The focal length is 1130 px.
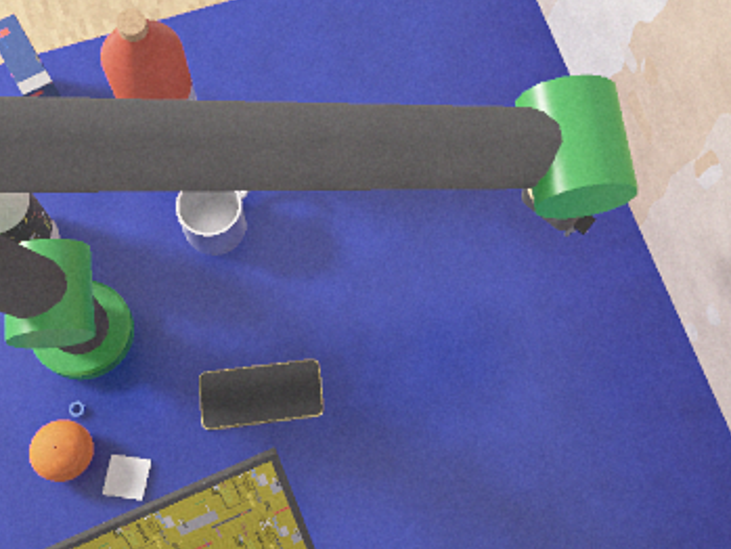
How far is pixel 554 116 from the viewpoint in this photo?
0.893m

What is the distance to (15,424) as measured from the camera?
4.531ft

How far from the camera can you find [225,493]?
3.922 feet

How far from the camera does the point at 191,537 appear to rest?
4.007ft

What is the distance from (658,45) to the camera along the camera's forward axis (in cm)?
121.7

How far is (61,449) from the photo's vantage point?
1313 mm

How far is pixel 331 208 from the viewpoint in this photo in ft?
4.791

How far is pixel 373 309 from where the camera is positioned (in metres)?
1.428

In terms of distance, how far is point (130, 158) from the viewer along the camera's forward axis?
31.72 inches
